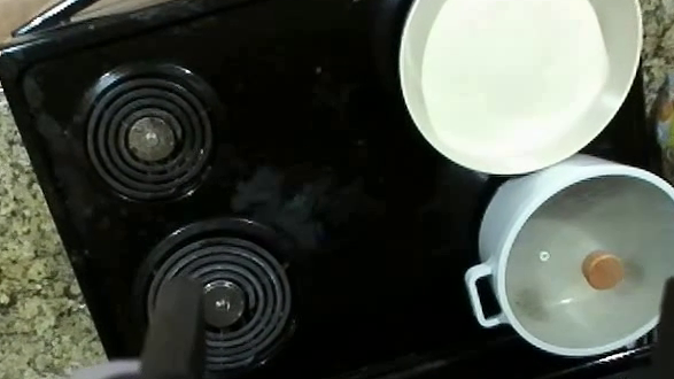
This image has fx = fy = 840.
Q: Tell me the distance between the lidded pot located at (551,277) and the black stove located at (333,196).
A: 28.5 cm
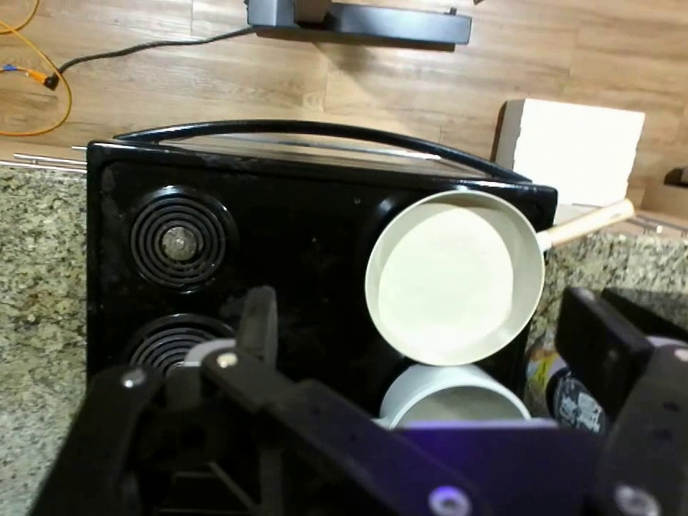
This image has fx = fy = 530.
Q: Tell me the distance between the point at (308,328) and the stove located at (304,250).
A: 13.6 cm
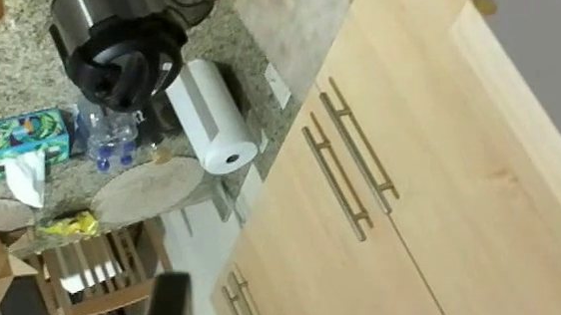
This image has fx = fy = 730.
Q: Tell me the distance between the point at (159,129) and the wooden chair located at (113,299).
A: 127.4 cm
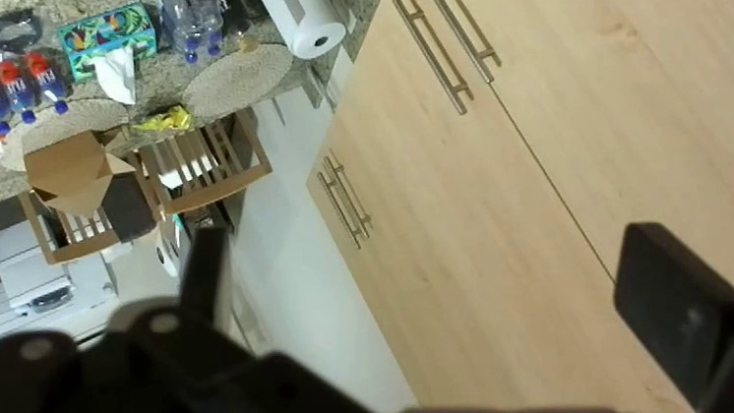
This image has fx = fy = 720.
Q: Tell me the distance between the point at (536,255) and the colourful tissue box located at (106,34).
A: 123.2 cm
